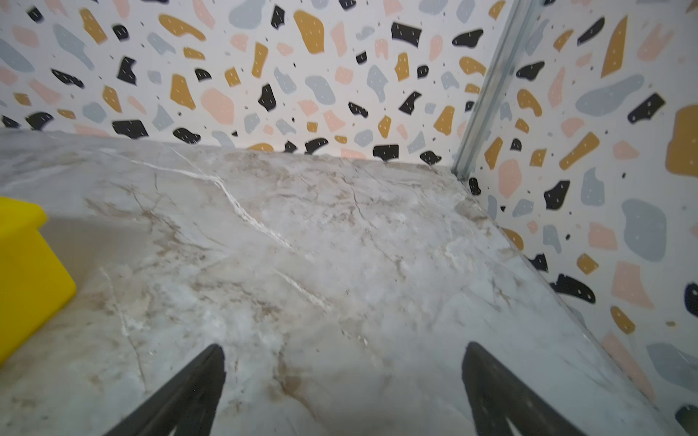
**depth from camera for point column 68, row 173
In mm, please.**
around 335 millimeters

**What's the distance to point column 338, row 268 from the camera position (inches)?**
around 10.2 inches

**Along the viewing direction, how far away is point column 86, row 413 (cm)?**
around 14.8 centimeters

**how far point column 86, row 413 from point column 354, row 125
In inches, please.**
around 18.6 inches

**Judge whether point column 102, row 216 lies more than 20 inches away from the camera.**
nope

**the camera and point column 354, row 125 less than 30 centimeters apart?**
nope

